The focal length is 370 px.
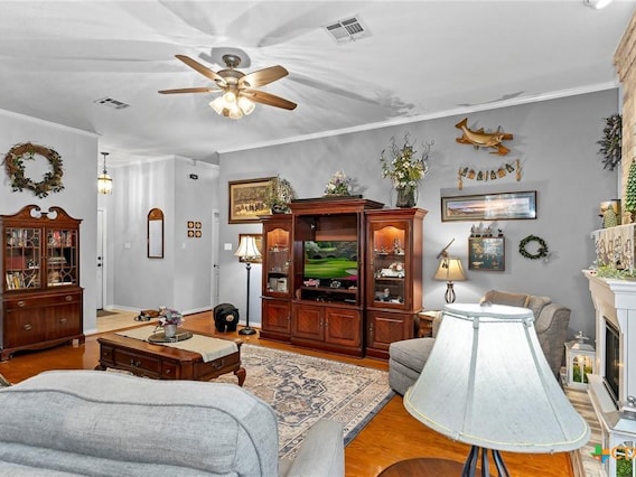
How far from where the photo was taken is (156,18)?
2770mm

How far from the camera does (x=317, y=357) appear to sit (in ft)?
15.1

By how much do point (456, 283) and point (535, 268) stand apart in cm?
88

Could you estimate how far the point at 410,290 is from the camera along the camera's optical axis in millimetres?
4413

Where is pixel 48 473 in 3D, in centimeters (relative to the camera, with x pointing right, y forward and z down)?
(-60, 85, 52)

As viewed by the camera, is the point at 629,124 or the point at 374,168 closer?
the point at 629,124

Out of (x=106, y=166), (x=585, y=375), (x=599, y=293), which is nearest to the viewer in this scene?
(x=599, y=293)

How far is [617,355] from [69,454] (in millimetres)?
3046

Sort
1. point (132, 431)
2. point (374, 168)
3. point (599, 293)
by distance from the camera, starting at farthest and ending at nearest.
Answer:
point (374, 168) > point (599, 293) > point (132, 431)

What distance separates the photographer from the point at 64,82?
3900mm

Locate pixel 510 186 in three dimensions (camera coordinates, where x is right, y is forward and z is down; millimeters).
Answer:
(2210, 4226, -599)

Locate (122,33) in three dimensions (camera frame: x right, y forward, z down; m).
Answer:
(-1.53, 2.96, -1.61)

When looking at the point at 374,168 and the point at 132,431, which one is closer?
the point at 132,431

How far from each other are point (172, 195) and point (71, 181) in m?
1.82

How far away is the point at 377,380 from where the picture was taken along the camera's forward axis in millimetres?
3859

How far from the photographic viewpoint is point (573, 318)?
386 centimetres

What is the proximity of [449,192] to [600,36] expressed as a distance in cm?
207

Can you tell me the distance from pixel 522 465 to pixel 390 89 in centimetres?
349

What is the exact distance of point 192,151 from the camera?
6.73 m

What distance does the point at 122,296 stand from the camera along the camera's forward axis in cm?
773

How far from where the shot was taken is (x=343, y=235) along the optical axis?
5.16 metres

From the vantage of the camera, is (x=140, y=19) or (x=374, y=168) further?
(x=374, y=168)

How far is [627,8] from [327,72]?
7.61 ft
